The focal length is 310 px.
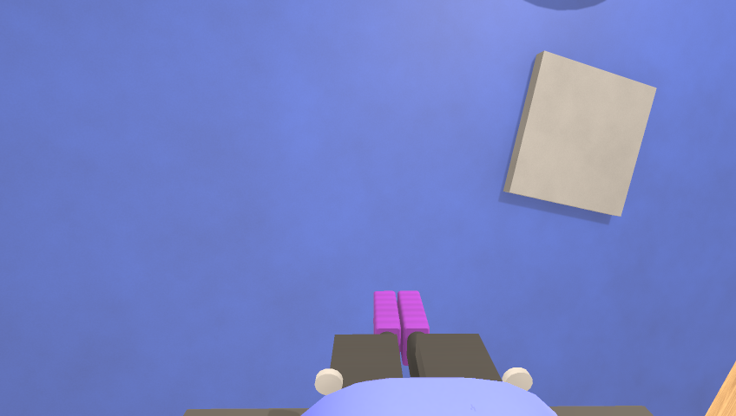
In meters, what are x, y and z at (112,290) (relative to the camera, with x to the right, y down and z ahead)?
(-0.161, 0.052, 0.197)

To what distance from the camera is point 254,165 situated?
0.20 m

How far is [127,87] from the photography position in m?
0.18

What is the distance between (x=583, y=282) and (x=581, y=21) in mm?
204

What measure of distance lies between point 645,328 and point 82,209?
1.453 ft

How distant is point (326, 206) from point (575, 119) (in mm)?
194

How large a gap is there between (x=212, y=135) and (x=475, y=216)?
19.0 cm

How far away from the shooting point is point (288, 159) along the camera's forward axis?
206 mm

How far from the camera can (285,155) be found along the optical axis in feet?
0.68

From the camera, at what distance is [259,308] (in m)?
0.21

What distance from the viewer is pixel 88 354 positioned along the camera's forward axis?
0.653 feet

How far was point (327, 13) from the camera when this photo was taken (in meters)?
0.20

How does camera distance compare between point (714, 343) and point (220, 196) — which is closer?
point (220, 196)

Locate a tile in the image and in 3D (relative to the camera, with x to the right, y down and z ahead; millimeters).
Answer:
(579, 135), at (158, -54, 234)

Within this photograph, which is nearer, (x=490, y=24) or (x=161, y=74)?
(x=161, y=74)

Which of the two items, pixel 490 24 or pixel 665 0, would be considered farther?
pixel 665 0

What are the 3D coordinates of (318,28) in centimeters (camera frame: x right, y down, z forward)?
(-3.2, -11.5, 20.0)

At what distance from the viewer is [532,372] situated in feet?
0.86
